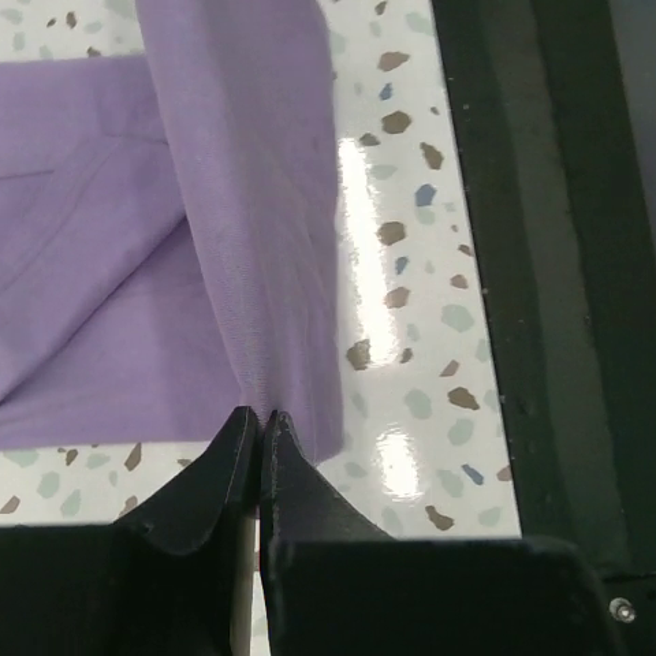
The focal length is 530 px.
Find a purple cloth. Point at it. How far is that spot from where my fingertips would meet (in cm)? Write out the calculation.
Where the fingertips would meet: at (262, 420), depth ≈ 14.8 cm
Purple cloth: at (47, 304), depth ≈ 31.4 cm
Forward = object depth − fingertip depth = 31.4 − 14.8 = 16.6 cm
Right of the fingertips ≈ -13.7 cm
Down from the fingertips ≈ -4.1 cm
Straight-line distance = √(forward² + right² + down²) = √(16.6² + (-13.7)² + (-4.1)²) = 21.9 cm
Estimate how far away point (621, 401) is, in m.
0.32
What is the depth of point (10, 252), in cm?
31.9
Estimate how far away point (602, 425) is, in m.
0.32
